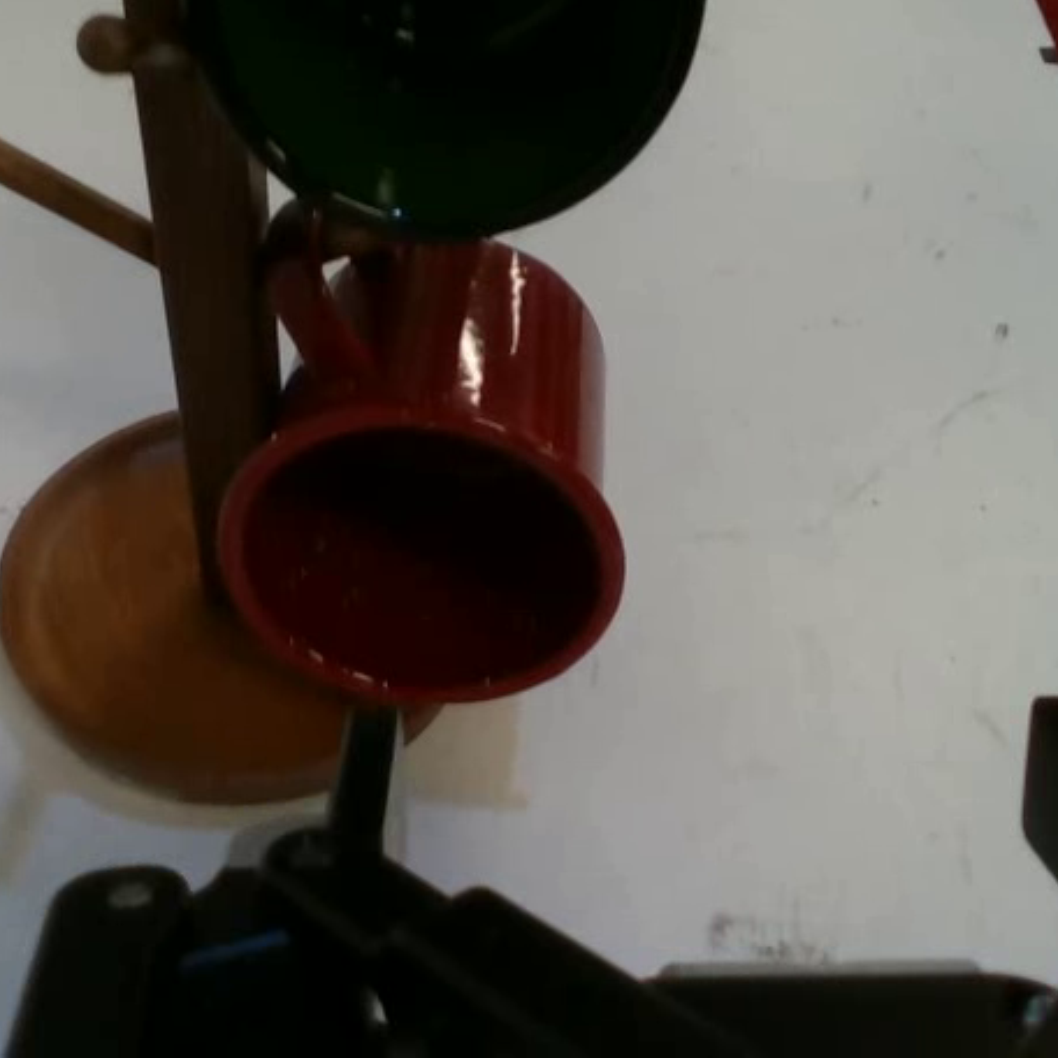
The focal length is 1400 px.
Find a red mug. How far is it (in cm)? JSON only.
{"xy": [418, 546], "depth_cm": 41.0}
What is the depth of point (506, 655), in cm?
37.3
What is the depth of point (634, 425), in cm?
50.6
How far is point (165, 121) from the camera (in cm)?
28.7
